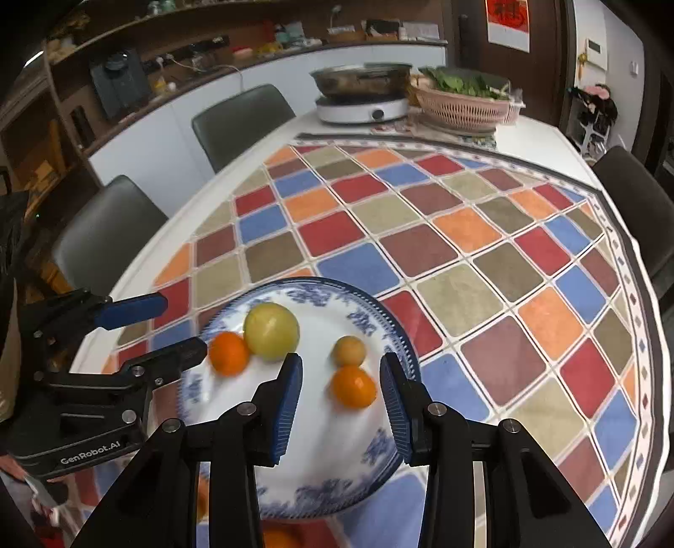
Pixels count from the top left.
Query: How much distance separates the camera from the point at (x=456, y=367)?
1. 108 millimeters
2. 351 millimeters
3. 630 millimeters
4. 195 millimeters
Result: 4. 195 millimeters
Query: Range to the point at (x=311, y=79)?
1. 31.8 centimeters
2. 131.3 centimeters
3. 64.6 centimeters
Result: 2. 131.3 centimeters
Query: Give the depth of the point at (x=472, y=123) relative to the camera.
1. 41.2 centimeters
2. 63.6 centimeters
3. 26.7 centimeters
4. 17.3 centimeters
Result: 1. 41.2 centimeters
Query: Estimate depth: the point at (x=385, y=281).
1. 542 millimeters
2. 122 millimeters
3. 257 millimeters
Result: 3. 257 millimeters
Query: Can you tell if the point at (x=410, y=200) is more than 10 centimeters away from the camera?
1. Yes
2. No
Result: 1. Yes
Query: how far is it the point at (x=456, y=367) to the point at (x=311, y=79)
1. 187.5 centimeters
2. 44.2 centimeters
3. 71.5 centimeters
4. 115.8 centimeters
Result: 1. 187.5 centimeters
